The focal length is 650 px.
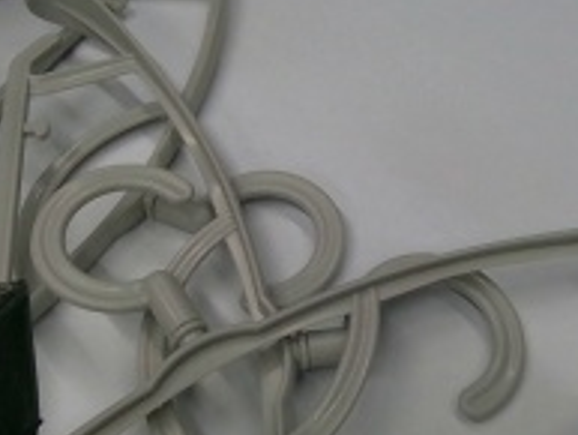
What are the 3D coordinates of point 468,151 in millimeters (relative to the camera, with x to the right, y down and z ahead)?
(82, -30, 298)

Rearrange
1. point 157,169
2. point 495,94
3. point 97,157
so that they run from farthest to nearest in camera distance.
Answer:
point 495,94 → point 97,157 → point 157,169

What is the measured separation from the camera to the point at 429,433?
0.217m

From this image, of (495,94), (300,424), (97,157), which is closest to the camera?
(300,424)

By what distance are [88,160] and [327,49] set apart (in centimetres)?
13.7

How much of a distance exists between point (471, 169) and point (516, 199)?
24 millimetres

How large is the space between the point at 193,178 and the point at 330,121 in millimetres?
72

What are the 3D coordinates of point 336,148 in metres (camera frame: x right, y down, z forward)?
(0.022, -0.031, 0.300)

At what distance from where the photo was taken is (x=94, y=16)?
345mm

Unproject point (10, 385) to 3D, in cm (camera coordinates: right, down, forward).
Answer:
(-3.4, 2.1, 7.9)

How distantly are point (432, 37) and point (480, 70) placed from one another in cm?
3.4

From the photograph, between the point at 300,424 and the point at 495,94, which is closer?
the point at 300,424

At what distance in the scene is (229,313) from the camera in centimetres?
24.7

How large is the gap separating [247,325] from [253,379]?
0.024 meters

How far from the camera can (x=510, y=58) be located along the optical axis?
0.339m

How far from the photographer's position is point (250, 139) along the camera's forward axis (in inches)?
11.98

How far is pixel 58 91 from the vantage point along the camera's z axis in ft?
1.066

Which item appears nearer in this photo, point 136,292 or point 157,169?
point 136,292

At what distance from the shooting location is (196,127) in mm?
296

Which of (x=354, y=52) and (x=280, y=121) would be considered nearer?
(x=280, y=121)

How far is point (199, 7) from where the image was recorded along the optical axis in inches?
14.72

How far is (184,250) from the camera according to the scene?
250 mm

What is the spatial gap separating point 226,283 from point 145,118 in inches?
3.90
